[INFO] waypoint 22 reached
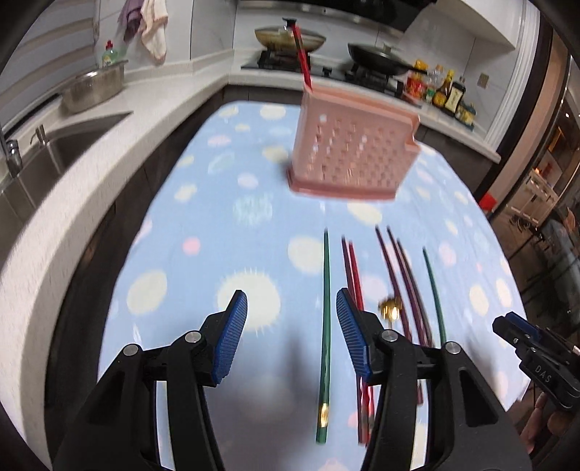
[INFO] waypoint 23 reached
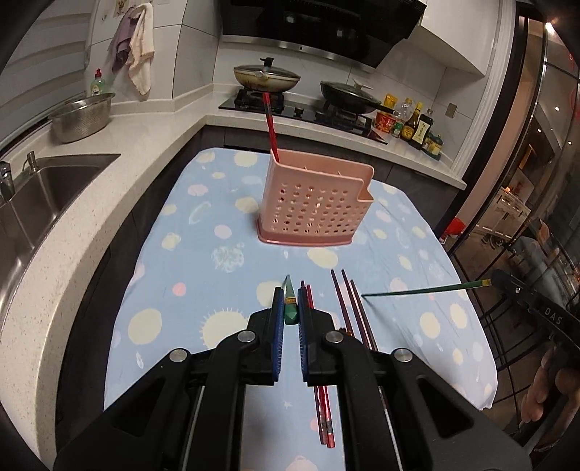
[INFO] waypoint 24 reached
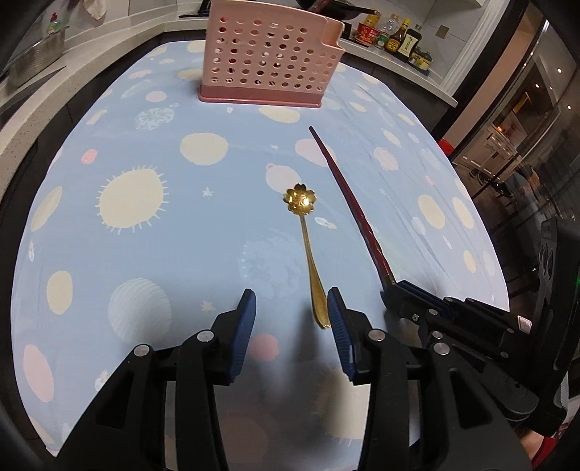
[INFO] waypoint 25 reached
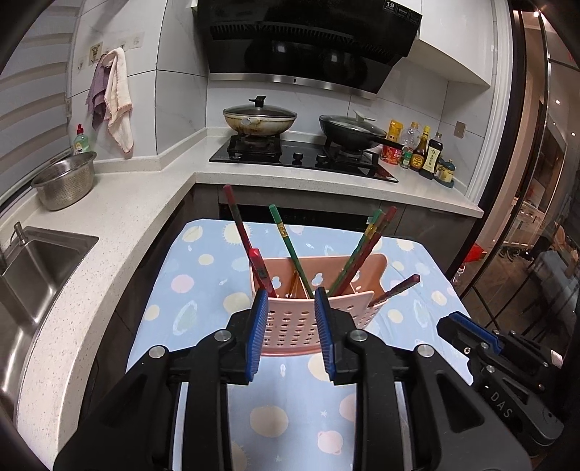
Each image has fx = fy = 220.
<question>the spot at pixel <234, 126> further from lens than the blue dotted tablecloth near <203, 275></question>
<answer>yes</answer>
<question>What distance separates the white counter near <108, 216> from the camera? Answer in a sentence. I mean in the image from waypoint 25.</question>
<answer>The white counter near <108, 216> has a depth from the camera of 40.9 cm.</answer>
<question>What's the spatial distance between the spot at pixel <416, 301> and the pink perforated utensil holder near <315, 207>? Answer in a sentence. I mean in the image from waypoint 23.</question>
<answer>The real-world distance between the spot at pixel <416, 301> and the pink perforated utensil holder near <315, 207> is approximately 25.9 cm.</answer>
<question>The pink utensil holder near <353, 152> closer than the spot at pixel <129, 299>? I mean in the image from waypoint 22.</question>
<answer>no</answer>
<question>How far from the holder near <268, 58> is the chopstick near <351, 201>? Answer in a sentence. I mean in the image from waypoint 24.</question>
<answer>The holder near <268, 58> lies at a distance from the chopstick near <351, 201> of about 20.4 cm.</answer>
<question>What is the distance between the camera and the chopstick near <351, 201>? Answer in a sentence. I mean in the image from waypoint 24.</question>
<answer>In camera coordinates, the chopstick near <351, 201> has a depth of 21.4 cm.</answer>
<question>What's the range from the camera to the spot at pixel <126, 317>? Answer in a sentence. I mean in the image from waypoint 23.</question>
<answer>Seen from the camera, the spot at pixel <126, 317> lies at a depth of 21.8 cm.</answer>
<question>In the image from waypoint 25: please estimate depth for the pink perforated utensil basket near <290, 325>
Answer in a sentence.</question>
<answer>The pink perforated utensil basket near <290, 325> has a depth from the camera of 25.2 cm.</answer>
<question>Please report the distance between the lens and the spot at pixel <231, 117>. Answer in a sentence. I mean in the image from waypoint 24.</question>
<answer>The picture puts the spot at pixel <231, 117> at a depth of 23.3 cm.</answer>
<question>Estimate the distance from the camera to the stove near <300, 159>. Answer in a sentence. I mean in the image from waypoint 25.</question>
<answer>The camera sees the stove near <300, 159> at a depth of 82.3 cm.</answer>
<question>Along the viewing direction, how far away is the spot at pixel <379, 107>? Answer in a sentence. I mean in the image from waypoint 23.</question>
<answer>The z-distance from the camera to the spot at pixel <379, 107> is 77.0 cm.</answer>
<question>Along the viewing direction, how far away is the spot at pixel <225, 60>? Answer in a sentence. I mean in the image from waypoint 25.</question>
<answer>The camera sees the spot at pixel <225, 60> at a depth of 79.8 cm.</answer>
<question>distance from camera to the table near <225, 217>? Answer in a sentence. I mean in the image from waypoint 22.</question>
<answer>Looking through the camera, the table near <225, 217> is about 26.2 cm away.</answer>
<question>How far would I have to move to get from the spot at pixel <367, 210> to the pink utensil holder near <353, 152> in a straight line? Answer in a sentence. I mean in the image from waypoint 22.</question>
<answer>The spot at pixel <367, 210> and the pink utensil holder near <353, 152> are 9.4 cm apart.</answer>
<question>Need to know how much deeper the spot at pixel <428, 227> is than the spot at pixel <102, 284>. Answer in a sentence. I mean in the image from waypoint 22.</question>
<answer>Measured from the camera, the spot at pixel <428, 227> sits behind the spot at pixel <102, 284> by 11.3 cm.</answer>
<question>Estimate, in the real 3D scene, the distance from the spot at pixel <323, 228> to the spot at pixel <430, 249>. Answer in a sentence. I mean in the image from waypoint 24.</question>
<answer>The estimated distance from the spot at pixel <430, 249> to the spot at pixel <323, 228> is 13.5 cm.</answer>
